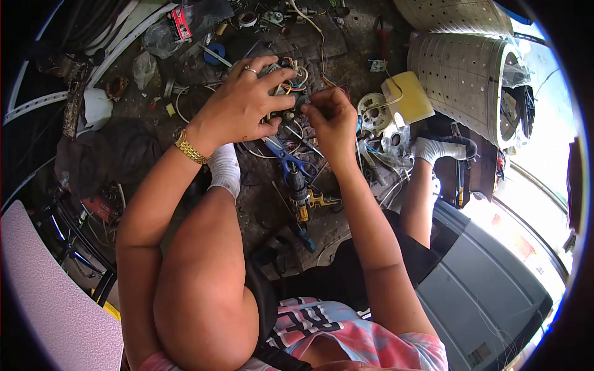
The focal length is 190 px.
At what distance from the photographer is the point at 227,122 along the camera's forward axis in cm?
22.1

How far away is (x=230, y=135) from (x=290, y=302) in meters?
0.318

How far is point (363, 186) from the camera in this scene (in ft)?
0.907

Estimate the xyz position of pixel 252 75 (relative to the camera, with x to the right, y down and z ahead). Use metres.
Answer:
(-0.048, -0.144, 0.215)

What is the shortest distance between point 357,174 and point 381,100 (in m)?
0.360

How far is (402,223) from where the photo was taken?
44.8 cm

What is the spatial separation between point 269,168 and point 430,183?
0.491 meters

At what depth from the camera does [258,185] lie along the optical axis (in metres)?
0.554

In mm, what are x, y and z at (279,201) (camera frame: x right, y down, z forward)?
(-33, 47, 584)

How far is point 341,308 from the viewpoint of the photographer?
255 millimetres

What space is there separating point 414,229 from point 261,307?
406 millimetres

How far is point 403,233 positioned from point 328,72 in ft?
1.535

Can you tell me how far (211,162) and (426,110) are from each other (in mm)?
578

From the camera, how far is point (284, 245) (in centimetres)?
64.0

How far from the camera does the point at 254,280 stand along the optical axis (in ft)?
0.813

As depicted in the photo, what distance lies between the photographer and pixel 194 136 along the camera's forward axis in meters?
0.212

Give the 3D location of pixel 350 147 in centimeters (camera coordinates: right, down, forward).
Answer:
(8.8, -5.6, 26.3)

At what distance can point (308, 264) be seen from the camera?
2.461 feet
